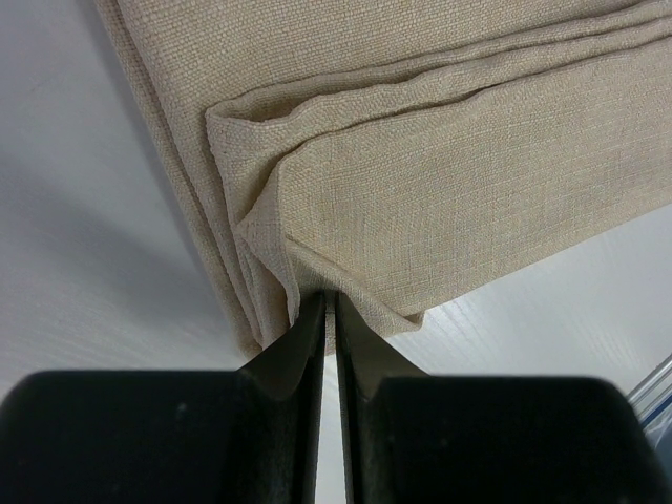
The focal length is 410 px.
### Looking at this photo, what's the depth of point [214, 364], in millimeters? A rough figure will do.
151mm

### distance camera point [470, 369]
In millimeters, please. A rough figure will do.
220mm

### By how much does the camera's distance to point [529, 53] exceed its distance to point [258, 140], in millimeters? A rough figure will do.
26mm

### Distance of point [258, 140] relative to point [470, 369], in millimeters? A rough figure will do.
171mm

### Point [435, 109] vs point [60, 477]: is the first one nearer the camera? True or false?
false

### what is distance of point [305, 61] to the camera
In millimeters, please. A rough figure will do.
113mm

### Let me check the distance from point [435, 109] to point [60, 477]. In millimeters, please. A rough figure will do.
127mm

